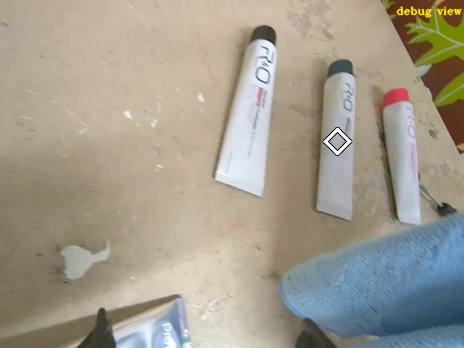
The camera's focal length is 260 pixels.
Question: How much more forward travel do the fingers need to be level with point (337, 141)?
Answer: Point (337, 141) is 0.207 m ahead.

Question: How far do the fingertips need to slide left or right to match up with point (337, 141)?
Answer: It's 0.137 m to the right.

